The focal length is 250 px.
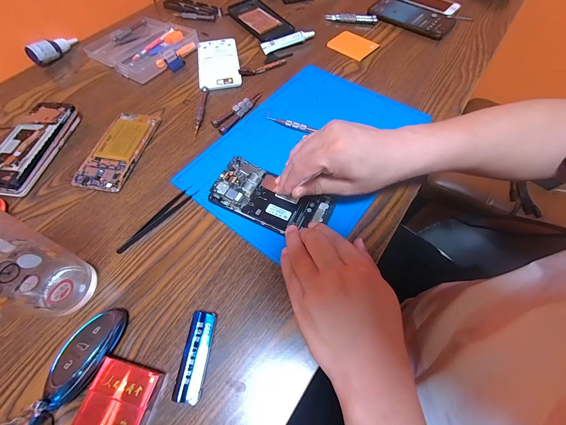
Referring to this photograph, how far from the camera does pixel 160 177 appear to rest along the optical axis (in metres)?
0.35

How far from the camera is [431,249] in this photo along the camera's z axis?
537 mm

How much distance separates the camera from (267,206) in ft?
1.03

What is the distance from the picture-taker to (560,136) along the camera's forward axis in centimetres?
28.1

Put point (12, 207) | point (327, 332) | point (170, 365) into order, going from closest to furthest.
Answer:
1. point (327, 332)
2. point (170, 365)
3. point (12, 207)

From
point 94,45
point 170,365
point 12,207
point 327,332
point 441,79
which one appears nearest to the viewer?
point 327,332

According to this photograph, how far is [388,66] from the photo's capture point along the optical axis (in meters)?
0.45

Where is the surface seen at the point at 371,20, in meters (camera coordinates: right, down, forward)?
(0.182, -0.394, 0.519)

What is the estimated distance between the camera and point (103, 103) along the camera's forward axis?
429mm

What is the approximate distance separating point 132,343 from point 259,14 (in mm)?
624

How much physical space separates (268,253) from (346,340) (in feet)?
0.40

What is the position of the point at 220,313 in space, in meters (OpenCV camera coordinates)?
(-0.064, 0.104, 0.260)

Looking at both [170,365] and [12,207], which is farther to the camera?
[12,207]

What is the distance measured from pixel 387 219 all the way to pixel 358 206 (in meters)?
0.04

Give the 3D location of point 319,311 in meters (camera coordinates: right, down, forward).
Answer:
(0.032, 0.086, 0.219)

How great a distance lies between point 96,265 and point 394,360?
321 mm

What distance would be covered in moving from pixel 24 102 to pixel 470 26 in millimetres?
842

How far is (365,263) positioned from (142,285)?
0.774 feet

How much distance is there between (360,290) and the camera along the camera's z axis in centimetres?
21.8

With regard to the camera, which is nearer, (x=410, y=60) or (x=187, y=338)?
(x=187, y=338)

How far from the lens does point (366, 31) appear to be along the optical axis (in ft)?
1.74

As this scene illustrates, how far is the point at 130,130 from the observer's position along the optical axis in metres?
0.38
